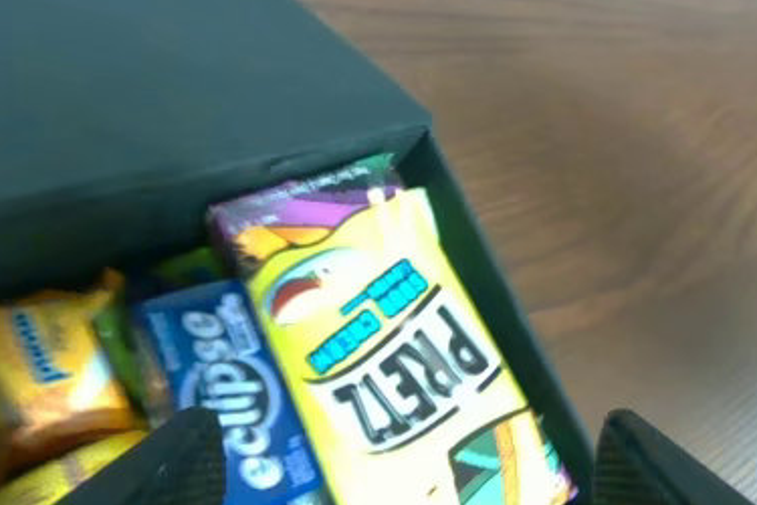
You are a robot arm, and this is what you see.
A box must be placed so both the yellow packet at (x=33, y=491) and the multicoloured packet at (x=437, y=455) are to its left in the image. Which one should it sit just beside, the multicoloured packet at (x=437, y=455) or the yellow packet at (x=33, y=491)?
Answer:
the multicoloured packet
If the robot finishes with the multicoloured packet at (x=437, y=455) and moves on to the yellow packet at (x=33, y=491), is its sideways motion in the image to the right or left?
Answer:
left
